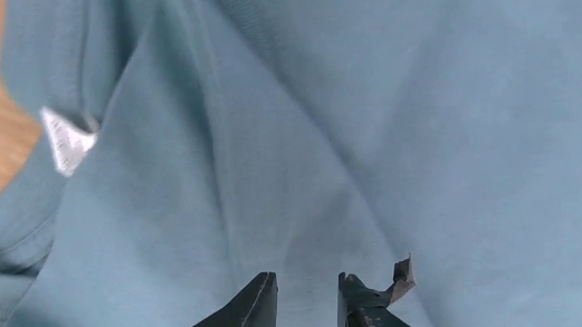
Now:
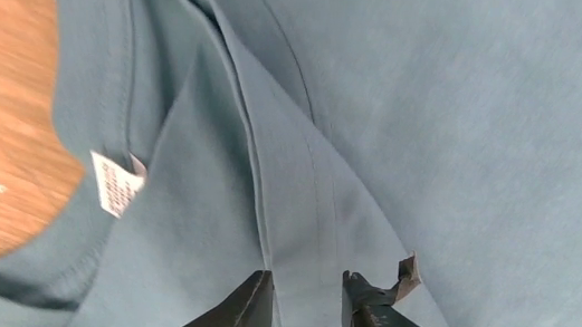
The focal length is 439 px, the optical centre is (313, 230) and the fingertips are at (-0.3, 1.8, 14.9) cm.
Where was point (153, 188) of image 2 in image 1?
[107, 148]
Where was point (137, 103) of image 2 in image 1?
[91, 57]
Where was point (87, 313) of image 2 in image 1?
[46, 279]
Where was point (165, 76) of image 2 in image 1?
[121, 28]
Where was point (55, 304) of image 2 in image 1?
[14, 270]
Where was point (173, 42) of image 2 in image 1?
out of view
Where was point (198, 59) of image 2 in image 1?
[157, 11]
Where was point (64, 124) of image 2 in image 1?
[13, 78]
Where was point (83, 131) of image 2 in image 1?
[33, 85]
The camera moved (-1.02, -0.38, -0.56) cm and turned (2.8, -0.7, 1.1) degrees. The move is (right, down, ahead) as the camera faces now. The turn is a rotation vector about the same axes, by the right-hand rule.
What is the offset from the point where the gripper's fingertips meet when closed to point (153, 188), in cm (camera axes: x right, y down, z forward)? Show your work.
Same point in image 1: (107, 148)
Lens distortion: small
Without the rotation = (107, 148) rotated by (-2.8, 0.7, -1.1) degrees = (114, 174)
Parallax in x = 114 - 153 = -39 px
Pixels from centre = 114 - 313 = -199 px
Depth = (focal length × move right - pixels from centre × move ahead) / parallax = (439 × (-1.02) - (-199) × (-0.56)) / (-39) = (-447.78 - 111.44) / (-39) = -559.22 / (-39) = 14.3 cm
Right of the camera = (x - centre x) × depth / focal length = (153 - 313) × 14.3 / 439 = -5.2 cm
Down from the camera = (y - centre y) × depth / focal length = (188 - 230) × 14.3 / 439 = -1.4 cm
Offset = (right, down, depth) - fingertips = (-5.2, -1.4, 14.3) - (-0.3, 1.8, 14.9) = (-4.9, -3.2, -0.6) cm
If I closed now, would that point be between the fingertips? no
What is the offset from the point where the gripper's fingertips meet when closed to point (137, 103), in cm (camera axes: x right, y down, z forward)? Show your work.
Same point in image 1: (91, 57)
Lens distortion: small
Without the rotation = (91, 57) rotated by (-2.8, 0.7, -1.1) degrees = (98, 86)
Parallax in x = 98 - 137 = -39 px
Pixels from centre = 98 - 313 = -215 px
Depth = (focal length × move right - pixels from centre × move ahead) / parallax = (439 × (-1.02) - (-215) × (-0.56)) / (-39) = (-447.78 - 120.4) / (-39) = -568.18 / (-39) = 14.6 cm
Right of the camera = (x - centre x) × depth / focal length = (137 - 313) × 14.6 / 439 = -5.9 cm
Down from the camera = (y - centre y) × depth / focal length = (103 - 230) × 14.6 / 439 = -4.2 cm
Offset = (right, down, depth) - fingertips = (-5.9, -4.2, 14.6) - (-0.3, 1.8, 14.9) = (-5.6, -6.0, -0.3) cm
If I closed now, would that point be between the fingertips? no
